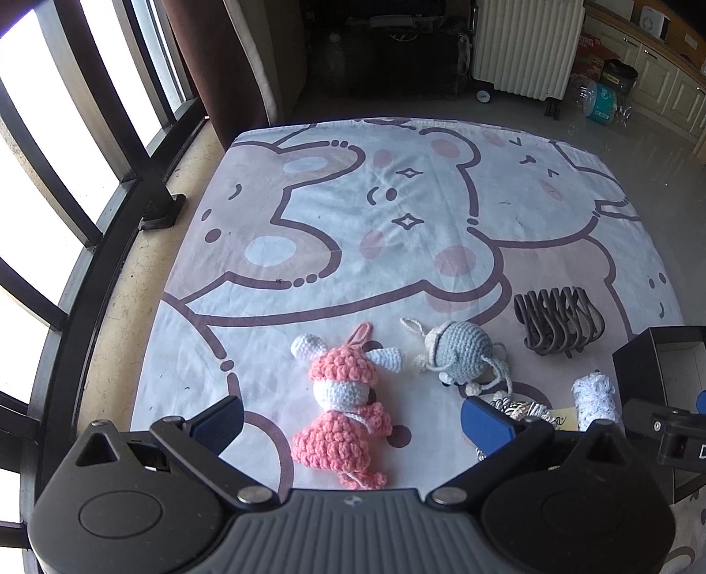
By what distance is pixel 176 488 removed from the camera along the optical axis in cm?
6.0

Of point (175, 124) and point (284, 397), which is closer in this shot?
point (284, 397)

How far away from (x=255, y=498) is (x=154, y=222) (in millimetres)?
510

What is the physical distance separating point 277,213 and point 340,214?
0.070 meters

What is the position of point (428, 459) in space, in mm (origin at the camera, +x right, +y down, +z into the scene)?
(61, 99, 243)

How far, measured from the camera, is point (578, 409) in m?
0.228

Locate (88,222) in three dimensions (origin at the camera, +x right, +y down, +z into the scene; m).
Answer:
(-0.325, -0.136, 0.307)

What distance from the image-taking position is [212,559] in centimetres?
4.4

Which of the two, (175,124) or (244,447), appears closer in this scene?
(244,447)

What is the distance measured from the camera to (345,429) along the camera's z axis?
225 millimetres

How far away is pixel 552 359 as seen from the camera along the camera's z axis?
0.916 ft

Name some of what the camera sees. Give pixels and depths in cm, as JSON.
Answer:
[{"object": "pink crochet doll", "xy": [347, 411], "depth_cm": 23.5}]

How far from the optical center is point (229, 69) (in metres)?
0.346

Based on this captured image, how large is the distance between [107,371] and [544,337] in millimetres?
491

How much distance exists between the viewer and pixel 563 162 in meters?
0.396

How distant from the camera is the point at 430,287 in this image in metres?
0.310

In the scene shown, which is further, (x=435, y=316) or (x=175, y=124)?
(x=175, y=124)

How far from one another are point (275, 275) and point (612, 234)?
0.434m
